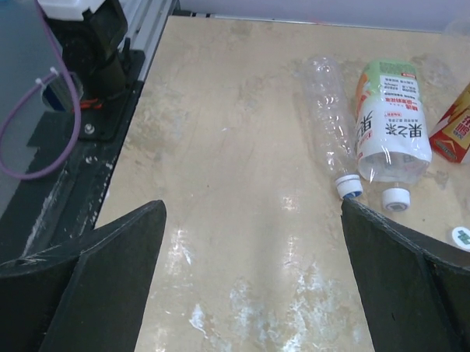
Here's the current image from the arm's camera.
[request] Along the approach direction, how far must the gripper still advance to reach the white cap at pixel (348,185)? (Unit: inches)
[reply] Roughly 5.7 inches.
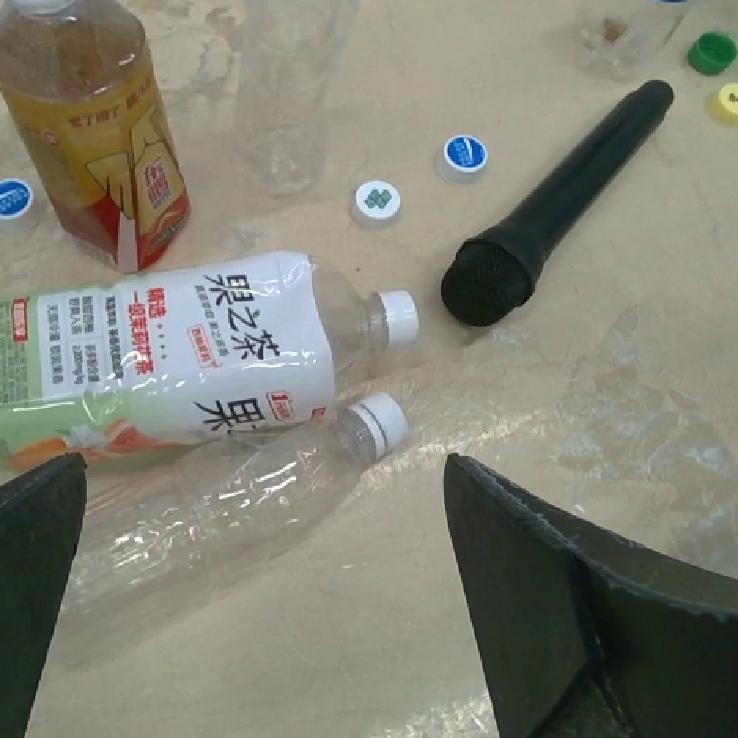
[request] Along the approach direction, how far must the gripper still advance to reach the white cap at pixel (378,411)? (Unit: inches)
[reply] Roughly 4.4 inches.
